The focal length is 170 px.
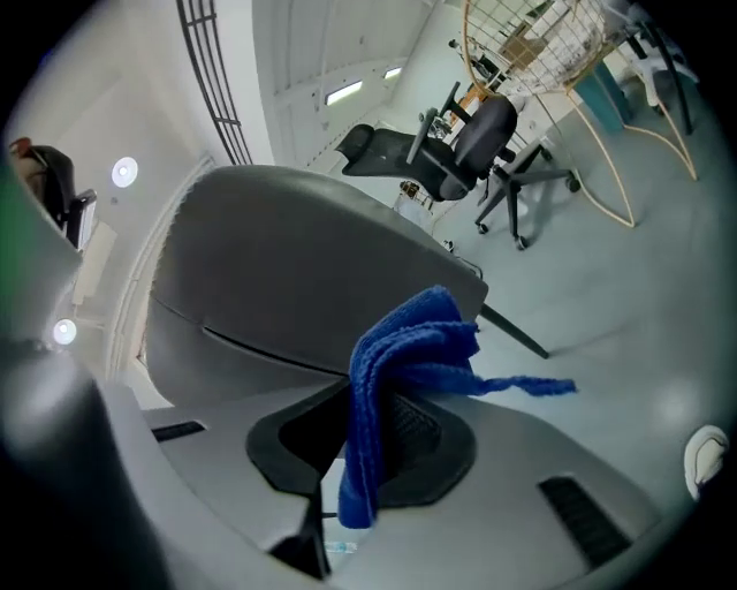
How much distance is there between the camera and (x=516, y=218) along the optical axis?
654 millimetres

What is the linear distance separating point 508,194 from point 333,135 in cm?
472.4

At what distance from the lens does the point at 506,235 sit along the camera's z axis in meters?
0.824

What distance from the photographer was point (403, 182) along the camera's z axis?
4088 mm

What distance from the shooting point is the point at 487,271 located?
2.812 feet

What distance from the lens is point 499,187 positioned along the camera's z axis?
76.3 centimetres

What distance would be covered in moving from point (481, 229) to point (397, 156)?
2.334 feet

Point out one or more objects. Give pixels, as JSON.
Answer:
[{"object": "black office chair", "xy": [461, 144]}]

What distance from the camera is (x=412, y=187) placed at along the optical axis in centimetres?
386.4

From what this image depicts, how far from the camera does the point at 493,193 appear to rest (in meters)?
0.827

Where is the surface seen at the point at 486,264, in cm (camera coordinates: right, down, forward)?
(69.1, -16.0, 89.2)

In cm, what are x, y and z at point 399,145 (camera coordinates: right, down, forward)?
(19.8, -91.5, 89.4)

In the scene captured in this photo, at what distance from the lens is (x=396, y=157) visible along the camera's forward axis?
88.4 cm

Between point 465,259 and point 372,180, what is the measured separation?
3864 mm
